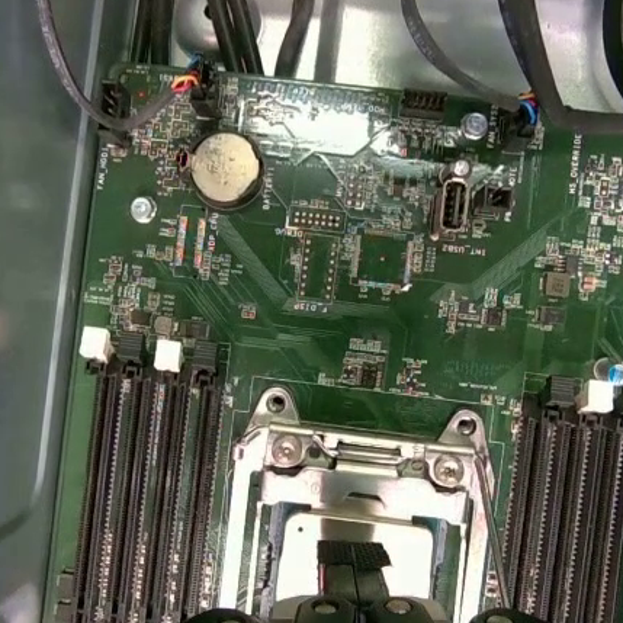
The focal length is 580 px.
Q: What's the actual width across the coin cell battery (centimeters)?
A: 2.2 cm
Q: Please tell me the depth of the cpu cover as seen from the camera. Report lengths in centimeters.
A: 16.4 cm
